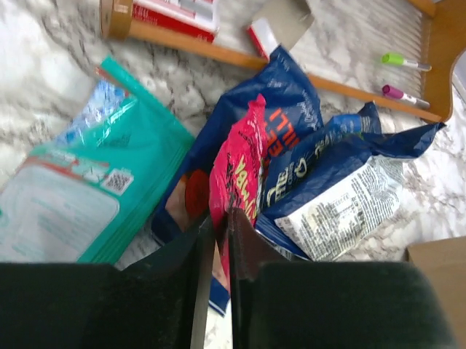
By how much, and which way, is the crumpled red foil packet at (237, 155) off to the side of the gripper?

8 millimeters right

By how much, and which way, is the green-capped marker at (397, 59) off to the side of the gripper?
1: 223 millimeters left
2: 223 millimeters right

2: 223 millimeters right

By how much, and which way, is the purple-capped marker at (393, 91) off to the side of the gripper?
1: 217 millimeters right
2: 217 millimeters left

1: 217 millimeters right

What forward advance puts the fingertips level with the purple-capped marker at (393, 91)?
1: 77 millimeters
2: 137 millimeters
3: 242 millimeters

3: 242 millimeters

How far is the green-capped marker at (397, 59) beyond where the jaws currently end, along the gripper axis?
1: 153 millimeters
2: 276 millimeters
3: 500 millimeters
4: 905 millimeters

2: 276 millimeters

